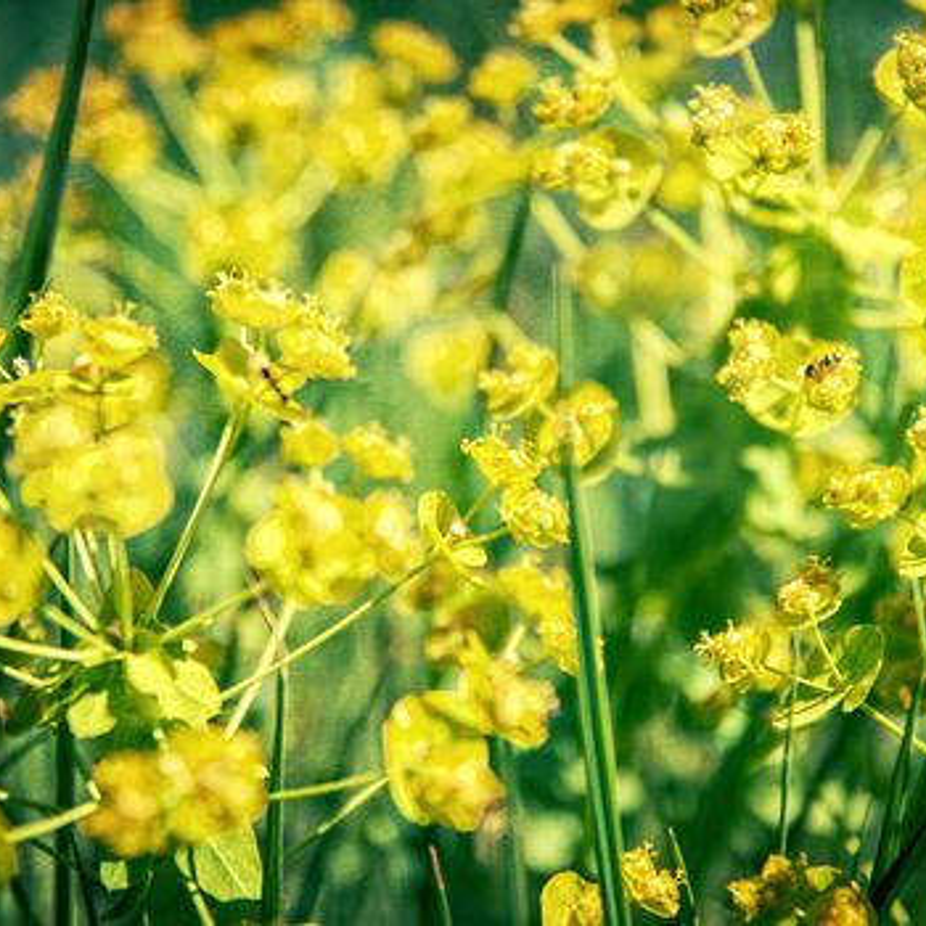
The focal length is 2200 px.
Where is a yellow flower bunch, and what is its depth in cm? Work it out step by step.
Pixel: (178, 792)
Edge pixels: (83, 824), (263, 763)
Span in pixels = sqrt((263 - 83)**2 + (824 - 763)**2) = 190 px
Actual span ~ 2.0 cm
Depth = focal length * actual span / span in pixels = 2200 * 2.0 / 190 = 23.2 cm
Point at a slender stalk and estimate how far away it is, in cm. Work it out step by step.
Pixel: (789, 752)
Edge pixels: (779, 853), (795, 633)
Span in pixels = sqrt((795 - 779)**2 + (853 - 633)**2) = 221 px
Actual span ~ 2.6 cm
Depth = focal length * actual span / span in pixels = 2200 * 2.6 / 221 = 25.9 cm
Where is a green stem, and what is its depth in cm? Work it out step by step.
Pixel: (199, 504)
Edge pixels: (152, 615), (242, 403)
Span in pixels = sqrt((242 - 152)**2 + (615 - 403)**2) = 230 px
Actual span ~ 2.8 cm
Depth = focal length * actual span / span in pixels = 2200 * 2.8 / 230 = 26.8 cm
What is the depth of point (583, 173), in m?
0.31
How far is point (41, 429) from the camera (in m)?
0.24
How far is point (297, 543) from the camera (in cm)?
24.5
